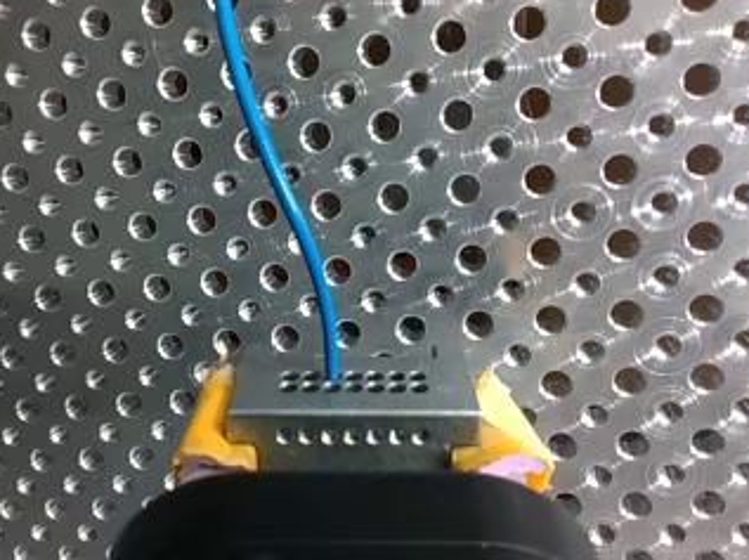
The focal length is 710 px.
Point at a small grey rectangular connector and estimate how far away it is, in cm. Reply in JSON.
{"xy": [376, 421], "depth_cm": 12.2}
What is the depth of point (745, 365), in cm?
19.6
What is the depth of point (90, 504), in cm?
26.0
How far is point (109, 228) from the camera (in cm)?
22.5
